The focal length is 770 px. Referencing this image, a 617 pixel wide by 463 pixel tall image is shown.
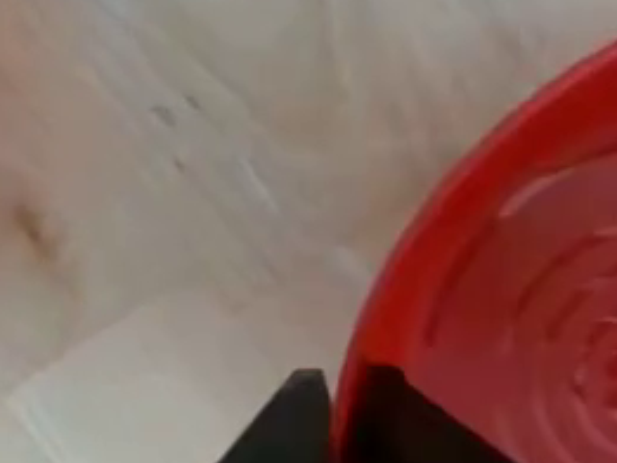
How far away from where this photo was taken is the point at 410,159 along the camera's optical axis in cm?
12.7

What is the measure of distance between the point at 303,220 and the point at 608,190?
0.048 m

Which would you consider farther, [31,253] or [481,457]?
[31,253]

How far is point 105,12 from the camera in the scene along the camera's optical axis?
12.5 cm

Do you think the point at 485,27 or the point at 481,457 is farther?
the point at 485,27

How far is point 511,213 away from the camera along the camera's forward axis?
12.3cm

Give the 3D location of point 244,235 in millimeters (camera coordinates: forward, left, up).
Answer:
(132, 11, -1)

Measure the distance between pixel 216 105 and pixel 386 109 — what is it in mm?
28

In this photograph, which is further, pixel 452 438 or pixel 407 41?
pixel 407 41

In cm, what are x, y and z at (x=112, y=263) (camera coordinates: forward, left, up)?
(13.5, 3.5, -0.6)

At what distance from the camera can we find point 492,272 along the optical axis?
12.5 cm

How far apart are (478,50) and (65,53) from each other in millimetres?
67

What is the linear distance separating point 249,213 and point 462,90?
0.040 metres

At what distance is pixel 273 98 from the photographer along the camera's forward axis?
4.96 inches

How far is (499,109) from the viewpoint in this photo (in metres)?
0.124

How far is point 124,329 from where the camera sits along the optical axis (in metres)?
0.137

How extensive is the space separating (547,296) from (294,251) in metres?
0.042

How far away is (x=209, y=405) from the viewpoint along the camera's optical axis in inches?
5.50

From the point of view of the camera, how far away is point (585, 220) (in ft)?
0.403

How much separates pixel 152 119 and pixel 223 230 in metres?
0.022

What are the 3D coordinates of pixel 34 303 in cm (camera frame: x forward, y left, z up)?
(13.7, 5.0, -1.3)
